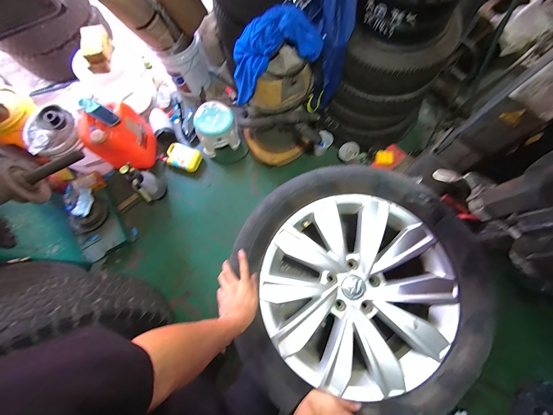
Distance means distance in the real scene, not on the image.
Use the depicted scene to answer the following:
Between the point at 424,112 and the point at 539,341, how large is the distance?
1.38 meters

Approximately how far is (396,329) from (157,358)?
21.26 inches

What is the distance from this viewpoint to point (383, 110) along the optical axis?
116.9 cm

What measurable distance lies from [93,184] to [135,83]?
2.265 feet

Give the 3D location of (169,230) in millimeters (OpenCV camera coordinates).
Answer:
(-673, 146, 1519)

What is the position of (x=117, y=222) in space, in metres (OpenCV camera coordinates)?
(-0.950, 0.088, 1.441)

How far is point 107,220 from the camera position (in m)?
1.42

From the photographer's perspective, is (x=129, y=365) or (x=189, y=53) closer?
(x=129, y=365)

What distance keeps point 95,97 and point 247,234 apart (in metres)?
1.58

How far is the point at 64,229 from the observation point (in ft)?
4.38

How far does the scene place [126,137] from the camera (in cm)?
134.4

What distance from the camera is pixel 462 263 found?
0.57 meters

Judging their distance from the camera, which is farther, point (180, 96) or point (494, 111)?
point (180, 96)

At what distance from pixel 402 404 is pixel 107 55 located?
2.01m

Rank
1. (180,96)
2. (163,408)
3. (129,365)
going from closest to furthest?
(129,365)
(163,408)
(180,96)

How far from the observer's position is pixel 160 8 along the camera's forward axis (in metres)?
1.15

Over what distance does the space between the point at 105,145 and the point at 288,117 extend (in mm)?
1010

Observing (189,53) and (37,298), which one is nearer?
(37,298)

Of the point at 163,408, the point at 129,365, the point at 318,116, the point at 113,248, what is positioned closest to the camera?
the point at 129,365

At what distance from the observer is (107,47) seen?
1.41 metres

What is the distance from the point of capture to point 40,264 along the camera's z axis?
3.315 feet

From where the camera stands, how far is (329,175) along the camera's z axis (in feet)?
2.11

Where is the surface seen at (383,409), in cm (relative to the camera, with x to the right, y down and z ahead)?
(23.2, 43.7, 52.3)
